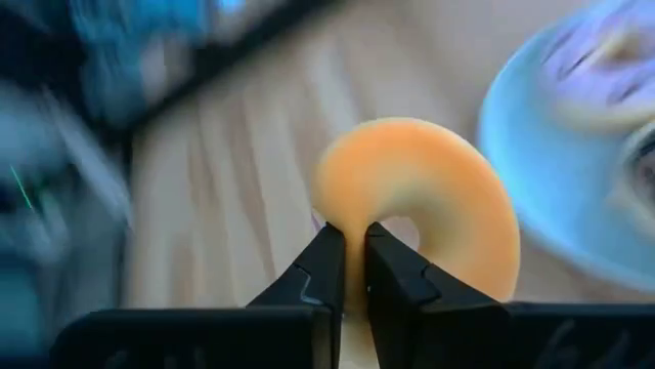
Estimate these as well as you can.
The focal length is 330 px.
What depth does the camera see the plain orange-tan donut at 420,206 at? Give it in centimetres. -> 10.8
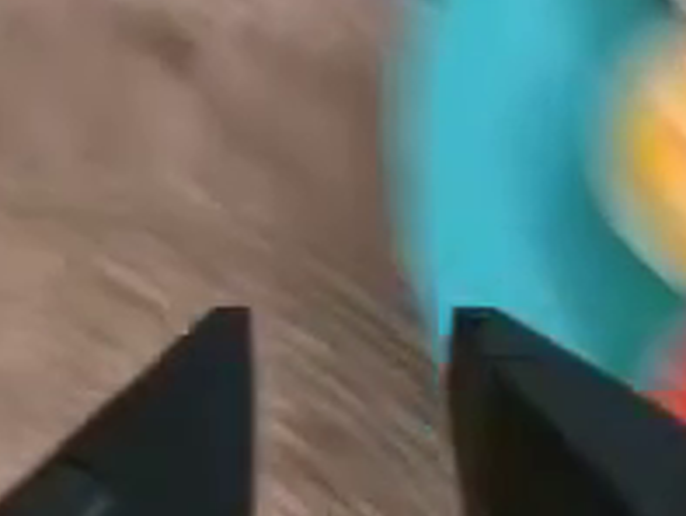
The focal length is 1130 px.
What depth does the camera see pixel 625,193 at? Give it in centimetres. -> 19.3
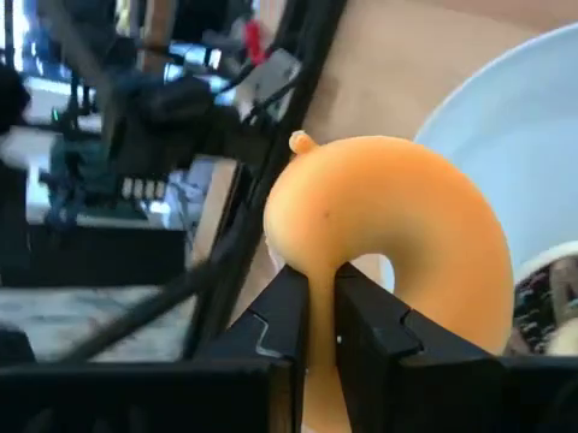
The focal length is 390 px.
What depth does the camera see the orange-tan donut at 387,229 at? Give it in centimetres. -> 9.7
